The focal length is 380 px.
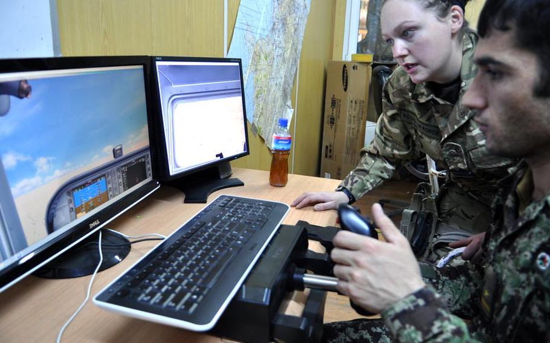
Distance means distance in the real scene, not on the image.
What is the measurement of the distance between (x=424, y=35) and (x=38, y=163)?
108 centimetres

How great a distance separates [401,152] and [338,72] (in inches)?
78.2

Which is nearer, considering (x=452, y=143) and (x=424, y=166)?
(x=452, y=143)

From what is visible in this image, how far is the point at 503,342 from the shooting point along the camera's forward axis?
620mm

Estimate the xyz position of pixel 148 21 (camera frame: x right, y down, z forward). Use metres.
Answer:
(-0.39, -0.47, 1.17)

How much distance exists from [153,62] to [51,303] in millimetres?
588

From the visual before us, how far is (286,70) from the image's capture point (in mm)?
2434

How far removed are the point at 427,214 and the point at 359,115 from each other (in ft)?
5.97

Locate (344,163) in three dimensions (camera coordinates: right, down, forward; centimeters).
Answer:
(61, -7, 332)

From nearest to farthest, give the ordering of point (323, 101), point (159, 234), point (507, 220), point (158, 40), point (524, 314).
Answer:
1. point (524, 314)
2. point (507, 220)
3. point (159, 234)
4. point (158, 40)
5. point (323, 101)

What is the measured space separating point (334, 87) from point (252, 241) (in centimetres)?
292

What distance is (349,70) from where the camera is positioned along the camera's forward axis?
125 inches

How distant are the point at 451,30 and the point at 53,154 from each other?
117 cm

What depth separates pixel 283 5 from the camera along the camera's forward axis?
7.12 ft

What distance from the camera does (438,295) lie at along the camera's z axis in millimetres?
578

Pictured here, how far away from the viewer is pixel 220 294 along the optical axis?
0.57 m

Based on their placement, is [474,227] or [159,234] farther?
[474,227]

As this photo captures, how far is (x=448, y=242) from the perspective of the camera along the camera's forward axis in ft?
4.51

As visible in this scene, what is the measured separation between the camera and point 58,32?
896mm

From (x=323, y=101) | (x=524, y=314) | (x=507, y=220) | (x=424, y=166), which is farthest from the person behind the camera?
(x=323, y=101)

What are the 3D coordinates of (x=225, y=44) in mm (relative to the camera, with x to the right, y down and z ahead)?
(-216, -552, 1637)

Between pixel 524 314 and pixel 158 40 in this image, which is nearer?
pixel 524 314

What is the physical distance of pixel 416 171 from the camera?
9.73 feet
